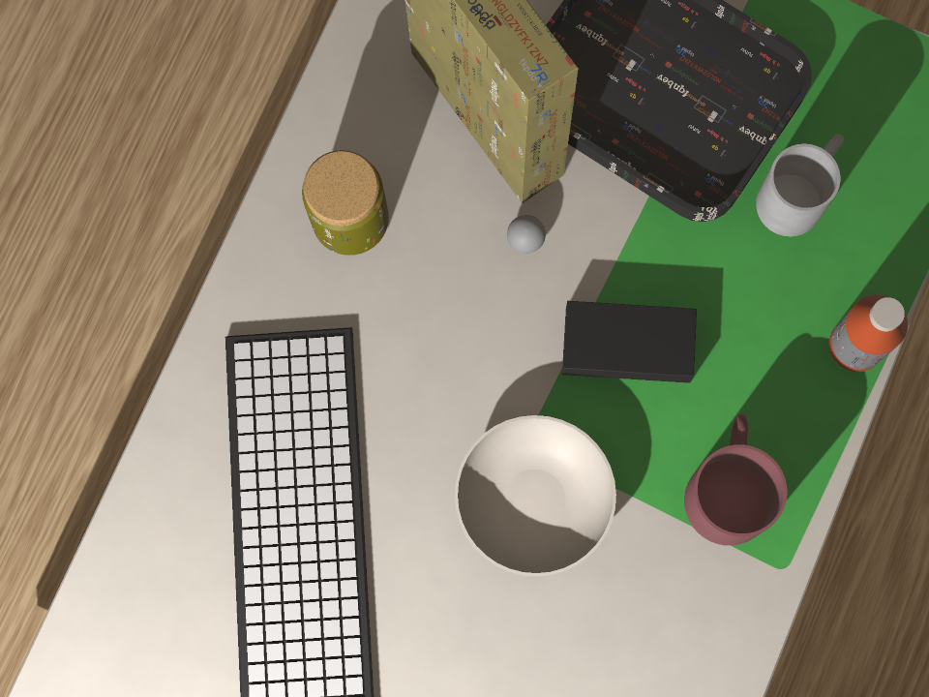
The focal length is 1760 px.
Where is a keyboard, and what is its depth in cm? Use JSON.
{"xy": [298, 515], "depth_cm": 175.4}
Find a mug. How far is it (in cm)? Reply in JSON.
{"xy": [799, 187], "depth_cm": 182.5}
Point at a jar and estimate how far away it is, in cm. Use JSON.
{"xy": [345, 202], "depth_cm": 170.9}
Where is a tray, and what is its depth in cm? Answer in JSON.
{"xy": [678, 95], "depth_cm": 184.8}
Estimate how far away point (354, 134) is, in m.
1.85
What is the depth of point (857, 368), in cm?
177.1
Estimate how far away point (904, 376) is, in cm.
257.7
